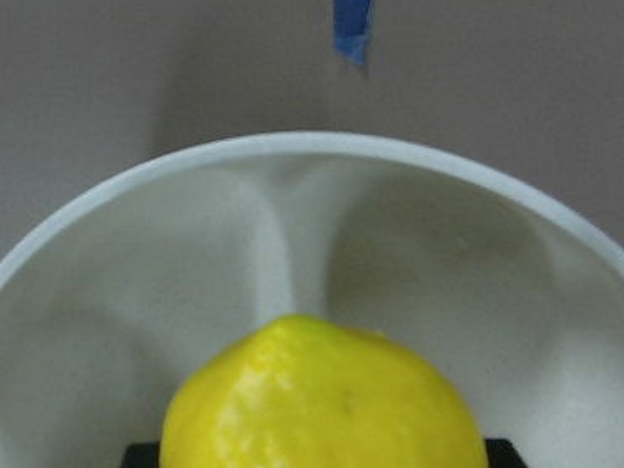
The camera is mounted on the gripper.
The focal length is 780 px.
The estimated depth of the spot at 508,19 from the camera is 19 cm.
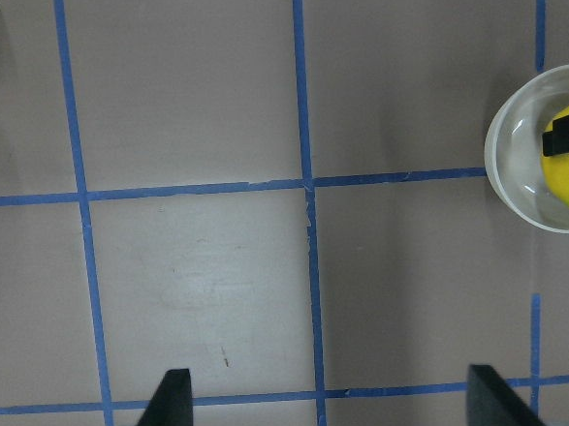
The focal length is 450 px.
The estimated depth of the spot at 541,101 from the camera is 46 cm.
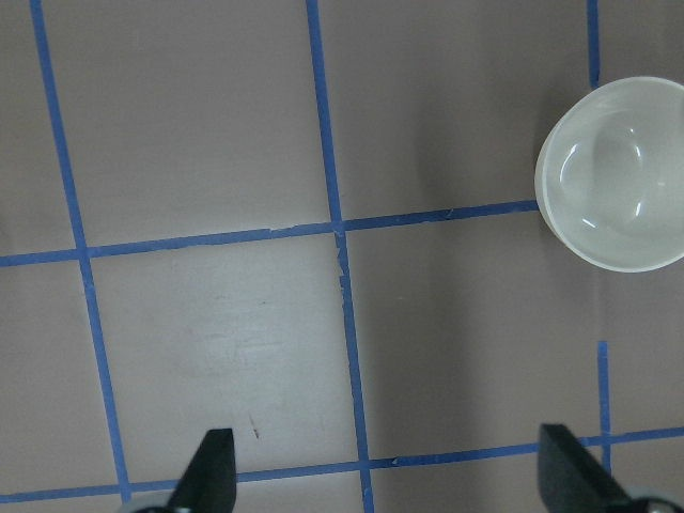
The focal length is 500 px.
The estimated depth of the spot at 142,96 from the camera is 44 cm.
